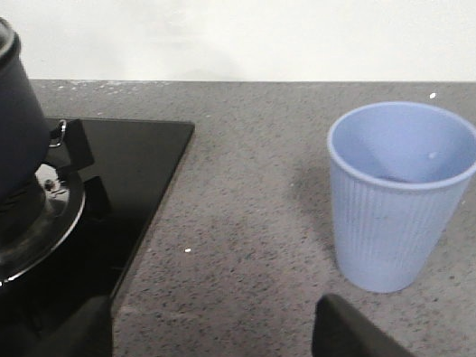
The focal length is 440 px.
Width-wise, the pale blue ribbed cup comes in at 7.4 cm.
From where the picture was taken, the pale blue ribbed cup is about 28.8 cm away.
The actual length of the pale blue ribbed cup is close to 11.7 cm.
